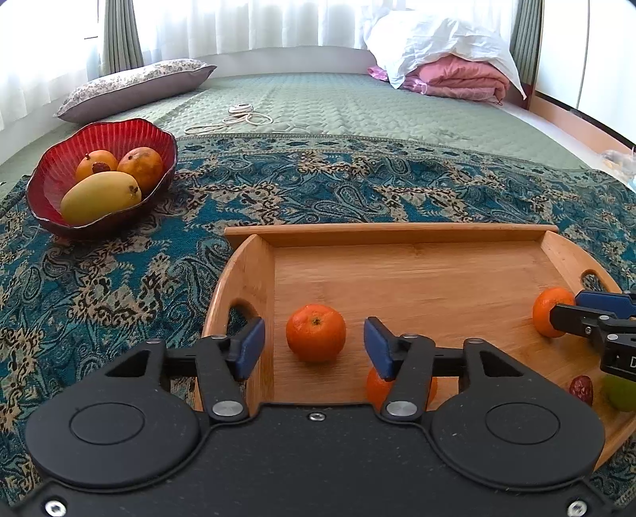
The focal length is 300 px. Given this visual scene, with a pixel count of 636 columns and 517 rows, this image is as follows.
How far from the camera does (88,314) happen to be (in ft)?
0.645

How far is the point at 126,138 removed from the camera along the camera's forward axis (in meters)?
0.354

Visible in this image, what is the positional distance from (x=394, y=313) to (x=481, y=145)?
1.846 ft

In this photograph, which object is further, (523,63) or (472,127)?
(523,63)

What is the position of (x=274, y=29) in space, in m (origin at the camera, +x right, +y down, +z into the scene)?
(-0.211, -1.105, 1.168)

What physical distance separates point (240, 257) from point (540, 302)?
0.242m

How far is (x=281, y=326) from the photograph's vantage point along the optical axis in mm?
197

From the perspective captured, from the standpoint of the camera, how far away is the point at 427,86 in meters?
1.019

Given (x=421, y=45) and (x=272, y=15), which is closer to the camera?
(x=421, y=45)

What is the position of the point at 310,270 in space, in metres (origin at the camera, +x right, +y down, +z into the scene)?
(-0.005, 0.015, 0.239)

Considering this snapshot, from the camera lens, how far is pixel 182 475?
0.038 meters

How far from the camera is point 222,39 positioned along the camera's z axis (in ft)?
3.842

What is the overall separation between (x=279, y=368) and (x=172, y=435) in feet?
0.430

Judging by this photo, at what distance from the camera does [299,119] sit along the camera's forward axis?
2.021ft

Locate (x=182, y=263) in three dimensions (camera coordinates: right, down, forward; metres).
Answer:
(-0.118, 0.011, 0.242)

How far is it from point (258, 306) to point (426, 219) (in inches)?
8.63

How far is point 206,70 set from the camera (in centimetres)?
97.9

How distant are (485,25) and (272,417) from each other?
1925 millimetres

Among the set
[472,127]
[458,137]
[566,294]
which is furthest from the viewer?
[472,127]

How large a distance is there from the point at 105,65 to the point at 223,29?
0.627 meters

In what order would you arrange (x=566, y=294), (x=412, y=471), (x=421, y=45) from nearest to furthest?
(x=412, y=471) → (x=566, y=294) → (x=421, y=45)

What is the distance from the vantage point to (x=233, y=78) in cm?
124.8

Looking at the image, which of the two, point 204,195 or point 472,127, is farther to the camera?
point 472,127
